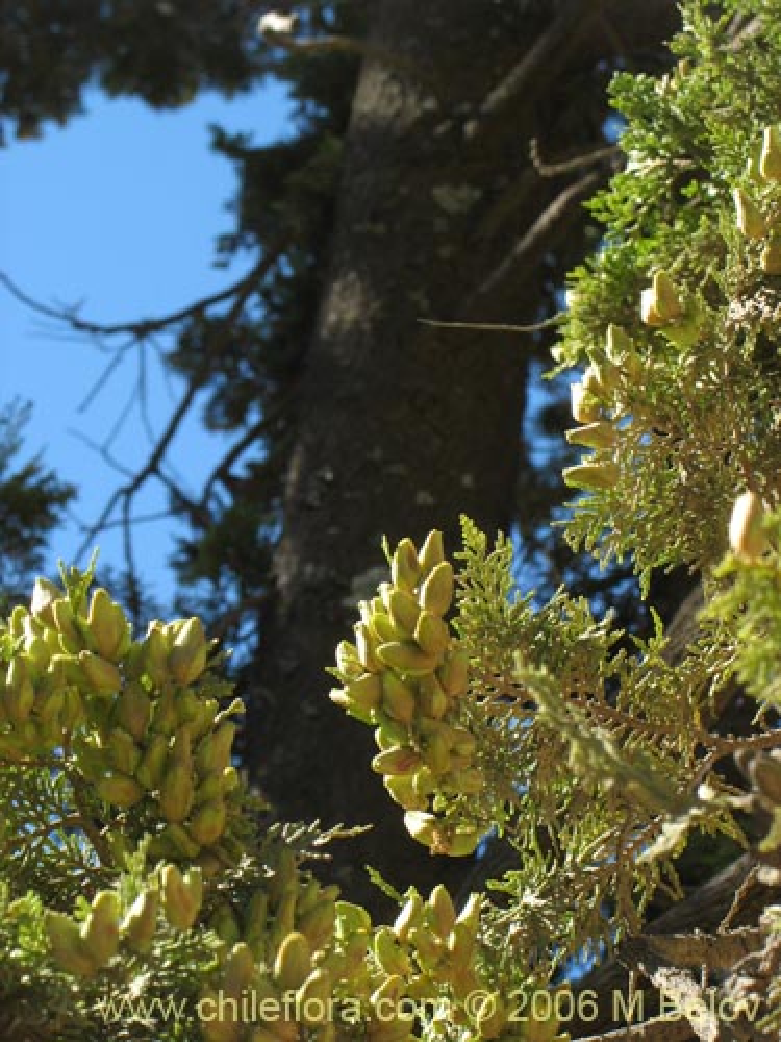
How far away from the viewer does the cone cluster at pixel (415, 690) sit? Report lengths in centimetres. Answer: ~47.1cm
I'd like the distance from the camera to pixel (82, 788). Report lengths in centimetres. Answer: ~49.0cm
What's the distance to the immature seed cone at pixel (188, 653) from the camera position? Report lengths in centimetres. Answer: ~48.1cm
